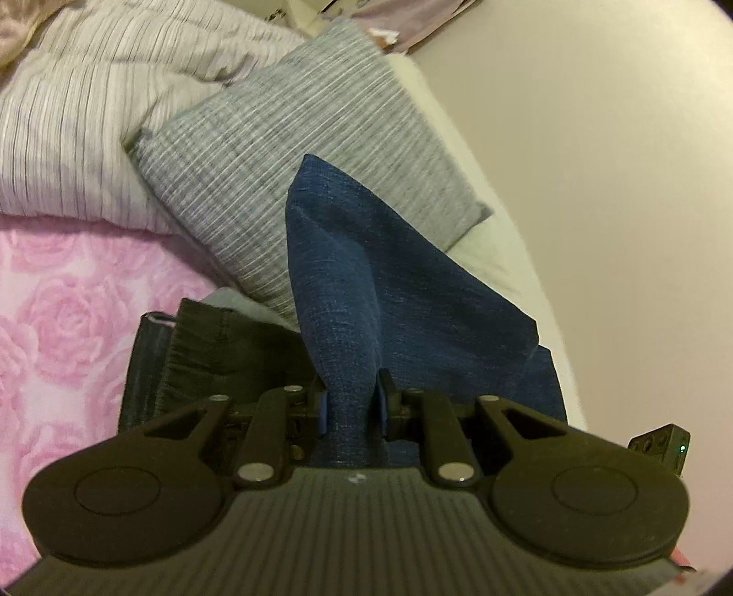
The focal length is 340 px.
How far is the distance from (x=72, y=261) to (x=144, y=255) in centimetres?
9.1

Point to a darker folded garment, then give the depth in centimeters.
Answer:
(206, 358), 22.5 centimeters

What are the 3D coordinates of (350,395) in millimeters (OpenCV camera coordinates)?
(-2, 41, 128)

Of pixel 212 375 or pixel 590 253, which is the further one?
pixel 590 253

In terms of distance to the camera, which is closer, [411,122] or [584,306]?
[411,122]

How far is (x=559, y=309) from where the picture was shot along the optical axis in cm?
55.1

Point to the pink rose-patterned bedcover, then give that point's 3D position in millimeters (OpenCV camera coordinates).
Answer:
(69, 321), at (-278, 30, 245)

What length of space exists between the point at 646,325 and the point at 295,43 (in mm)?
846

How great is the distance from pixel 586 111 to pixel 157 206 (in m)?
0.811

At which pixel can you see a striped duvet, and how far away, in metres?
(91, 114), 0.237 metres

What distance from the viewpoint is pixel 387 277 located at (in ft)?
0.631

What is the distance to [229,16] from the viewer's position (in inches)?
20.33

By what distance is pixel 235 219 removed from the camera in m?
0.328

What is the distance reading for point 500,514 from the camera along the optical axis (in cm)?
4.5

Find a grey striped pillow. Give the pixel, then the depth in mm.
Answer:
(292,151), 338 mm

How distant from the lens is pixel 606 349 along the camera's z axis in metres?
0.477

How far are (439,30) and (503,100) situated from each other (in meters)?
0.407

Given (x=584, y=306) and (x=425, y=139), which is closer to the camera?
(x=425, y=139)

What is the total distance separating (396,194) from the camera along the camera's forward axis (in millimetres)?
414

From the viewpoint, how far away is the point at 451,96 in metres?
0.786

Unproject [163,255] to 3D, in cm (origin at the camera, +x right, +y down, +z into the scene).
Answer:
(-22.5, -4.1, 35.7)
